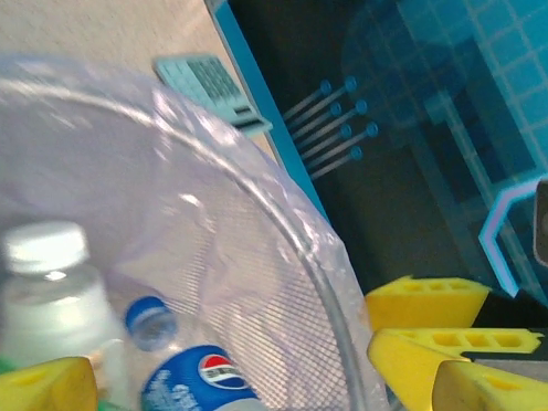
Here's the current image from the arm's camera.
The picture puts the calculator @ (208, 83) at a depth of 59.9 cm.
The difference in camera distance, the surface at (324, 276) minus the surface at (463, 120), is -34.3 cm.
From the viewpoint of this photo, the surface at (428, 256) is 61.8 cm away.
